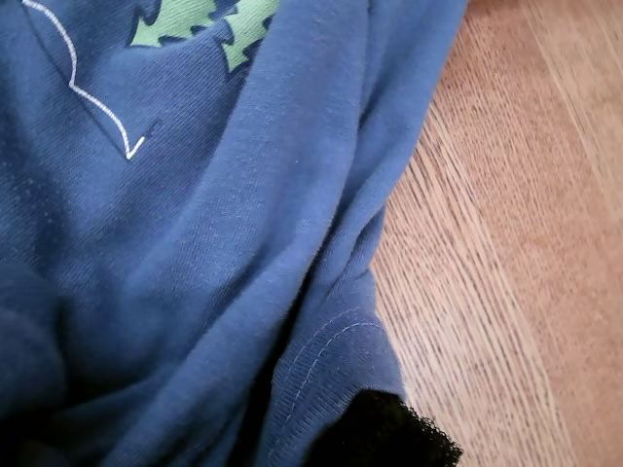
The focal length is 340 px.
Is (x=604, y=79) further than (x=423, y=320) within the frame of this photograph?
Yes

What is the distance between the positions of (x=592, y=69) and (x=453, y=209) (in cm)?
11.4

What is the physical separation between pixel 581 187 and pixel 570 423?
10.7 cm

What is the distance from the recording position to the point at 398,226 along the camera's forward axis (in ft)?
0.450

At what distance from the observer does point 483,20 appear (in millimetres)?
158

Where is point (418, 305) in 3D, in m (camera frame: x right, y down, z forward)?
(0.042, 0.030, 0.135)

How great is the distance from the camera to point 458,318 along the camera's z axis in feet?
0.455

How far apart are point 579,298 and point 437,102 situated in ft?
0.361

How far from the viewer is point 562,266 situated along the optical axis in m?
0.153

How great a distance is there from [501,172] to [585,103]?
6.5 centimetres

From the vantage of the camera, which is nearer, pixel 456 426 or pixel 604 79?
pixel 456 426

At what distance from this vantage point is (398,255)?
0.136 meters

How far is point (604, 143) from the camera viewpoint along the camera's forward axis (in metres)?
0.168

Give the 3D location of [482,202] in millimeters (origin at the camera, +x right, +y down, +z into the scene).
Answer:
(73, -11, 147)

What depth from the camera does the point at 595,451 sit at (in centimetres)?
14.9

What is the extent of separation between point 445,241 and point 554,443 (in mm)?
100

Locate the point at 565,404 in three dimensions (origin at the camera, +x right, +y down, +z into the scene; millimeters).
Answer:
(110, 77, 147)

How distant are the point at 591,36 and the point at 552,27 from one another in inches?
1.02

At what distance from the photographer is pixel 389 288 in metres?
0.133

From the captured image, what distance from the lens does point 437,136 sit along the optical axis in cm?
14.6
